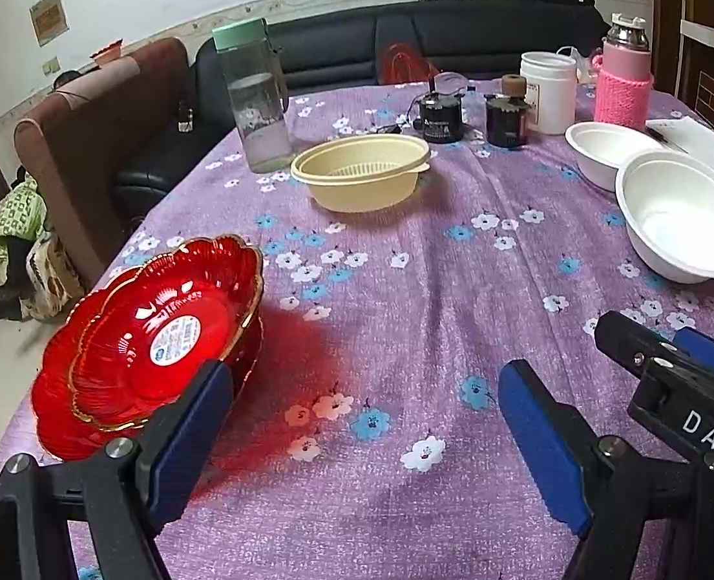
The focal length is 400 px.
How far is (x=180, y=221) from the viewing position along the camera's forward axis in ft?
1.481

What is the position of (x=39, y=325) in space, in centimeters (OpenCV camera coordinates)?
(-164.5, 22.7, 156.7)

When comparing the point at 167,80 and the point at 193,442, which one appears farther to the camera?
the point at 167,80

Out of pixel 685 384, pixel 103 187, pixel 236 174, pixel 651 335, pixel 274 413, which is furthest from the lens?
pixel 103 187

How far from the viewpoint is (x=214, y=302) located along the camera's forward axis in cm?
27.0

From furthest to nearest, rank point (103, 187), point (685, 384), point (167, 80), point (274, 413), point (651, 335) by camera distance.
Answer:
point (167, 80) → point (103, 187) → point (274, 413) → point (651, 335) → point (685, 384)

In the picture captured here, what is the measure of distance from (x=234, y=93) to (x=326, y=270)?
11.17 inches

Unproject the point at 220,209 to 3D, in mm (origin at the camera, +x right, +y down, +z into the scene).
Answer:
(-169, -97, 461)

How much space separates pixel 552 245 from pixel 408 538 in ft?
0.908

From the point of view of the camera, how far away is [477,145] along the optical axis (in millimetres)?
489

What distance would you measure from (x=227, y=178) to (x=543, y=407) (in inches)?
20.72

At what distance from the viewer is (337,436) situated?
23.8 cm

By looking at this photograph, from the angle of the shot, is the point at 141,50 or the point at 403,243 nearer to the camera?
the point at 403,243

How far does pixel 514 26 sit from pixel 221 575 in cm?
173.5

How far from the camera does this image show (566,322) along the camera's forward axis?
27.2cm

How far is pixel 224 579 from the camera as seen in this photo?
6.78 inches

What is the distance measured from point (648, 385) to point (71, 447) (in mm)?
298

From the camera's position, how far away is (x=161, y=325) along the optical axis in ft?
0.880

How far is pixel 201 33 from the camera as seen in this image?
156.5 centimetres

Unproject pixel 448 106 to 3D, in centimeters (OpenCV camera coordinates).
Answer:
(12.1, -24.2, 47.7)

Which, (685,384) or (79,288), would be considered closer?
(685,384)

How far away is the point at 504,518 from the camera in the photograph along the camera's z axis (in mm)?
184

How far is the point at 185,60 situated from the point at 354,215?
5.943 ft
